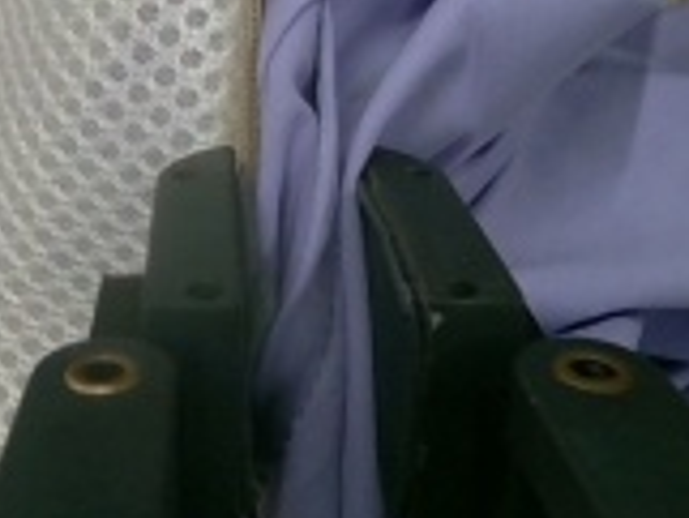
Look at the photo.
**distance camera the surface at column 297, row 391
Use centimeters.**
About 10 cm from the camera.

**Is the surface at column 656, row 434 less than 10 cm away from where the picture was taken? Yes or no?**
yes

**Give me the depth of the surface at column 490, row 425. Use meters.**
Depth: 0.08 m.

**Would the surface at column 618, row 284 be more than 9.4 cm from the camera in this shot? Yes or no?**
yes

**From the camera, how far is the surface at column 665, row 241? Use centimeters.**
17 cm or so.

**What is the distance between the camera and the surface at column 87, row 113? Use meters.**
I'd say 0.12 m.

